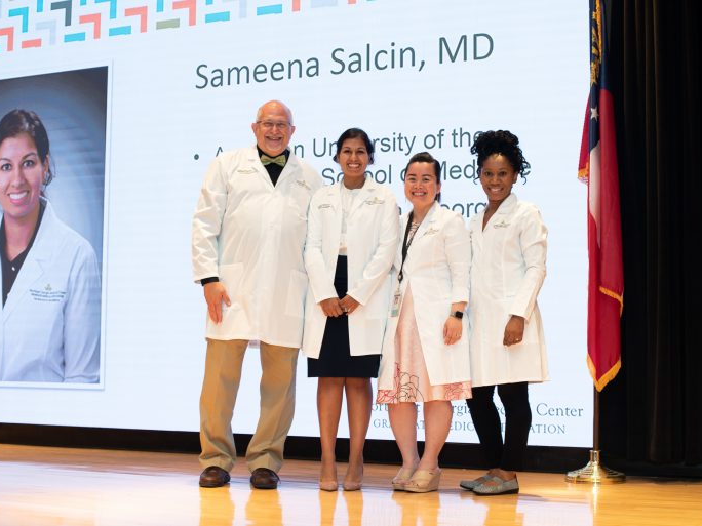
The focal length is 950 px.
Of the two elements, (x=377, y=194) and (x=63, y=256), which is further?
(x=63, y=256)

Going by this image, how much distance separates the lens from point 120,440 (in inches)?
212

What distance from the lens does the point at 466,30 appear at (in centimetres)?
479

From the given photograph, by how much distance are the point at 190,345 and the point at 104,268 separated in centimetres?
74

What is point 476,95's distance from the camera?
473 cm

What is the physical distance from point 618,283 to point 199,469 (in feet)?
6.88

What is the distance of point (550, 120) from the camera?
4570 millimetres

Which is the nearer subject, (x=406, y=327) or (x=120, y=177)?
(x=406, y=327)

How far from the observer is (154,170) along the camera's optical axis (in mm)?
5417

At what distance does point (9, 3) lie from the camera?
601cm

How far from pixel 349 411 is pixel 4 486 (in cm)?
138

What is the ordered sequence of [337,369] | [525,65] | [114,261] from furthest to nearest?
1. [114,261]
2. [525,65]
3. [337,369]

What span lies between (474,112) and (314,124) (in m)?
0.89

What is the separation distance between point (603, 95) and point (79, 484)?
2.84 meters

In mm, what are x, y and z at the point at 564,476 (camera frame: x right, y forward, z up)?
(986, 4363, -983)

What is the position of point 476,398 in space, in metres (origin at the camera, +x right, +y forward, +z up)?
(0.48, 3.65, -0.52)

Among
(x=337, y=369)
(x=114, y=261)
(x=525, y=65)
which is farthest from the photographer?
(x=114, y=261)

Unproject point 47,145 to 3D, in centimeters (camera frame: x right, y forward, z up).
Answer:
(-182, 574, 71)

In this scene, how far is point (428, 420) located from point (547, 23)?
2.12m

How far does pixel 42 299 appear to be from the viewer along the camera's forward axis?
5.65m

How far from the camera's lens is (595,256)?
4.27m

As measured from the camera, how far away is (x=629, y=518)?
3.05m
